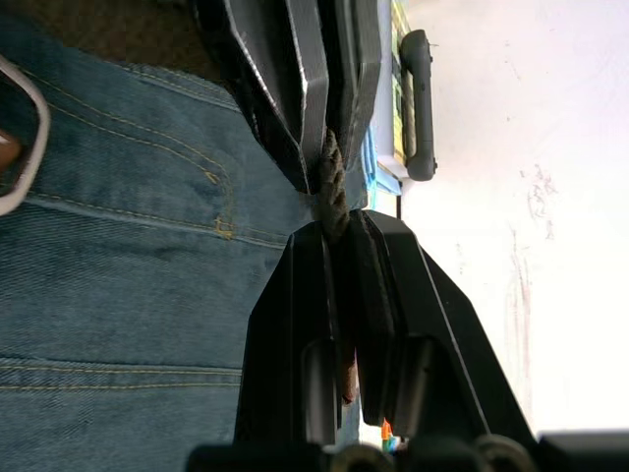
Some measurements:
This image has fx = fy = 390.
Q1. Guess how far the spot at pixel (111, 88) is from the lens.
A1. 167 mm

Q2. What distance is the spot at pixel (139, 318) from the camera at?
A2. 173 mm

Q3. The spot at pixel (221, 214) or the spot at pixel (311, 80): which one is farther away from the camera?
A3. the spot at pixel (221, 214)

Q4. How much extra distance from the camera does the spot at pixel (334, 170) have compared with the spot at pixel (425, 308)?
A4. 22 mm

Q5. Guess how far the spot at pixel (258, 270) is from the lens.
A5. 253 mm

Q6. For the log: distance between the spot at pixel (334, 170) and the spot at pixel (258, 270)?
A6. 177 mm

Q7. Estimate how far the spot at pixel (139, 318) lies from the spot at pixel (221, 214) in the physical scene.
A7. 76 mm

